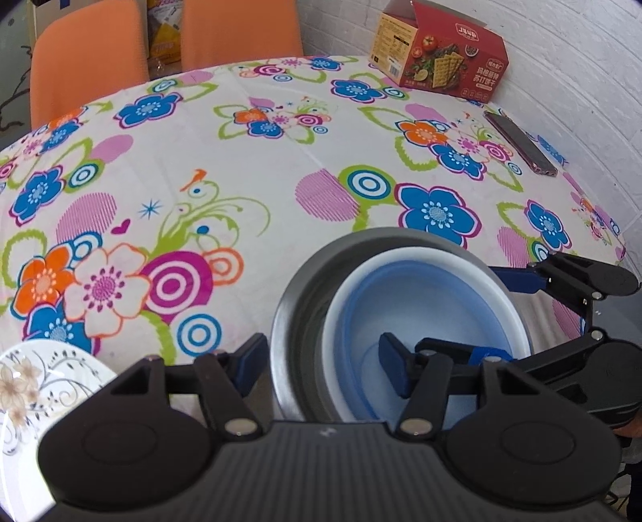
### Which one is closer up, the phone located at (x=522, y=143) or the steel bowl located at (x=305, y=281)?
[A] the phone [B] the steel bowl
B

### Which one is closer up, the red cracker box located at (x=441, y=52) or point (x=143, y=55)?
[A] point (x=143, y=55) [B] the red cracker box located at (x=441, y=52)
B

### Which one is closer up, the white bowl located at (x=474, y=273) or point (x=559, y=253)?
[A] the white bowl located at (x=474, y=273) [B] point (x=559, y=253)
A

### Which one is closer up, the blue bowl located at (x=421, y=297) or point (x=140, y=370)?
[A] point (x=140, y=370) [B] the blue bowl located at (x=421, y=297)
A

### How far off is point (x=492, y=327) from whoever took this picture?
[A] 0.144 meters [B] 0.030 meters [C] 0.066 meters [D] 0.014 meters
A

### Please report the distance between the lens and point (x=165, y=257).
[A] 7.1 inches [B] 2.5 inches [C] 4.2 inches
A

